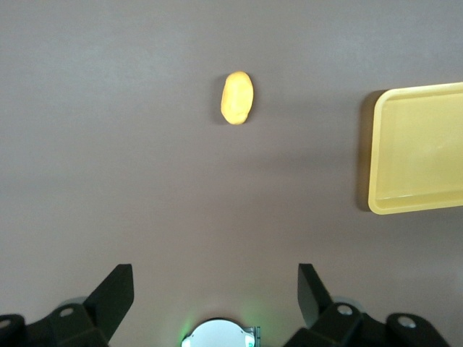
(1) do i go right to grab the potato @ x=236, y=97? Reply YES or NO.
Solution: YES
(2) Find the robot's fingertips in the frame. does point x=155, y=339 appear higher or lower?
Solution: lower
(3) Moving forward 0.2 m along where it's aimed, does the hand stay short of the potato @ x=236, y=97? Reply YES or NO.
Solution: YES
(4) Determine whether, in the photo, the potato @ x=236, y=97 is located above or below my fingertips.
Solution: above
